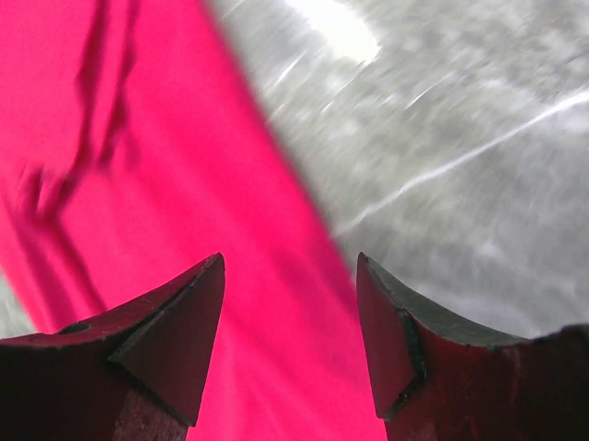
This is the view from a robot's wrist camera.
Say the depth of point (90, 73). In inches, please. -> It's 7.2 in away.
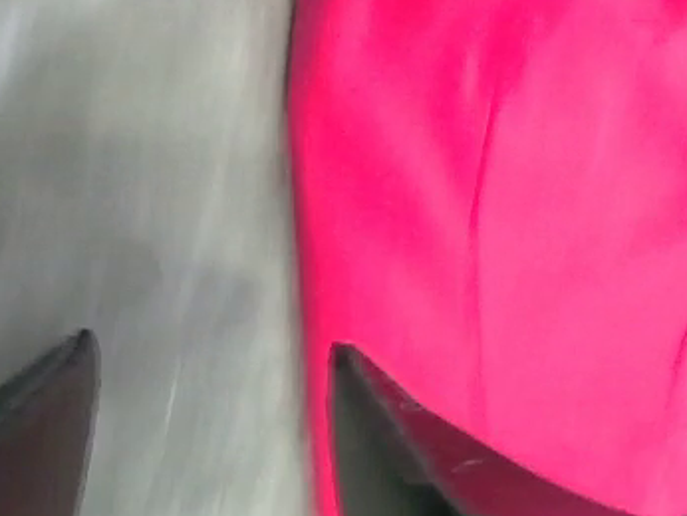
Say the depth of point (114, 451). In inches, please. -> It's 6.6 in away.
